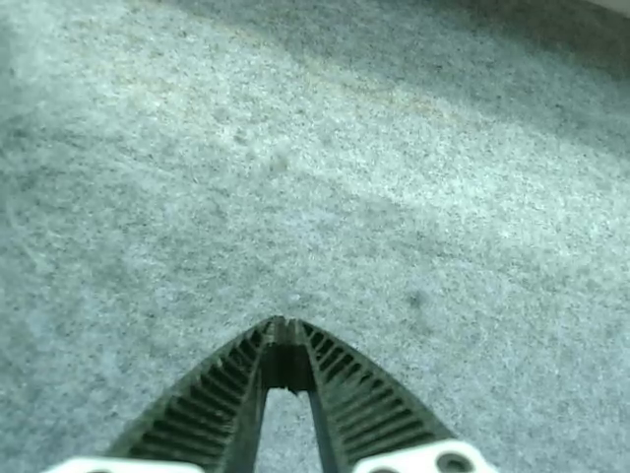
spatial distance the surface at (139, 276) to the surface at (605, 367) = 21.3 cm
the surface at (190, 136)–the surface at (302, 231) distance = 6.6 cm
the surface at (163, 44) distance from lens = 21.7 cm
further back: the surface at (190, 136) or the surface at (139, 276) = the surface at (190, 136)
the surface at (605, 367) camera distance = 21.1 cm
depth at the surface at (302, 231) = 19.6 cm
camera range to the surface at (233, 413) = 9.0 cm
